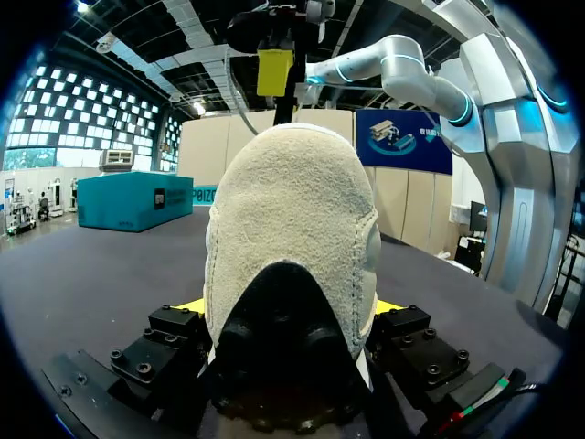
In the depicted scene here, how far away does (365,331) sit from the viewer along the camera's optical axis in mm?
60

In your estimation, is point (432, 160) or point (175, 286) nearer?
point (175, 286)

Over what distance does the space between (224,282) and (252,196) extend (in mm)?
30

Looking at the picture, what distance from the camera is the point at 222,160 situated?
7.700 feet

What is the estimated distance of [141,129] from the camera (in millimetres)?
4322

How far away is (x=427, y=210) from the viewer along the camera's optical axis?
210.5 cm

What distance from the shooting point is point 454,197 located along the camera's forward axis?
2.073m

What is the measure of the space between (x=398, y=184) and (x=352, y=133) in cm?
84.5

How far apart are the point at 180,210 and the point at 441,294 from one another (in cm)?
70.3

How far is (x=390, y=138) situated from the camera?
63.65 inches

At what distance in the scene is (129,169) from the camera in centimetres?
222.2

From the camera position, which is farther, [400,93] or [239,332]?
[400,93]

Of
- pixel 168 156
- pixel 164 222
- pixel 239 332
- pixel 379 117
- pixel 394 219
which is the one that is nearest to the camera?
pixel 239 332

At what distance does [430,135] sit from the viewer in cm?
138.4

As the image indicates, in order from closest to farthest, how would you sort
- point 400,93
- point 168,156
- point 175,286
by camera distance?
point 175,286 → point 400,93 → point 168,156

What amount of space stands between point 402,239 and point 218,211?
2.657 meters

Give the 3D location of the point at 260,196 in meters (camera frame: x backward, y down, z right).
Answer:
(-0.061, -0.009, -0.010)

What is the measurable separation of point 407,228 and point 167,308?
2.662m

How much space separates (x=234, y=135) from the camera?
7.458 ft

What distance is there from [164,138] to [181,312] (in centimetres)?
732.2

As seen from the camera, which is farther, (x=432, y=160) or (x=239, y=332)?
(x=432, y=160)

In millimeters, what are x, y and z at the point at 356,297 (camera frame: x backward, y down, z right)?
(-59, 25, 22)

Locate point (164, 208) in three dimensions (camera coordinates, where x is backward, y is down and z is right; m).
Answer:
(-0.471, -0.043, -0.361)
